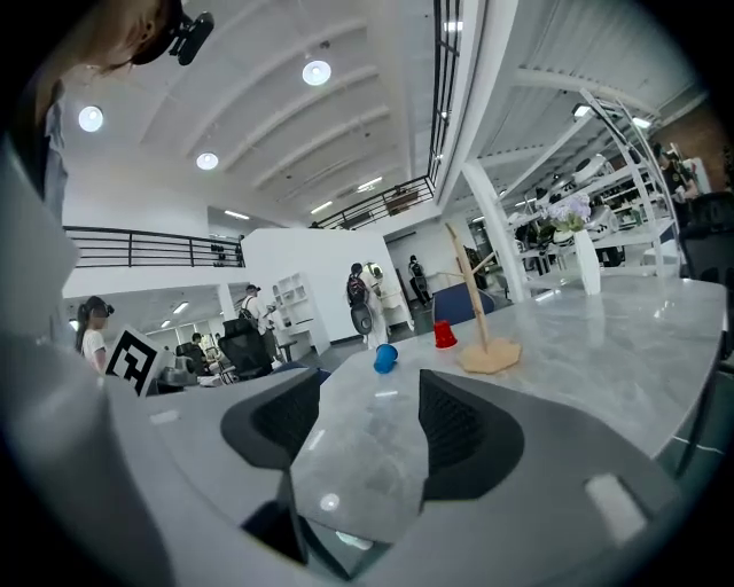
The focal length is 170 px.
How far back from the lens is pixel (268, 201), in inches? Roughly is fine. It's 256 inches away.
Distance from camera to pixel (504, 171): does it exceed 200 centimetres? yes
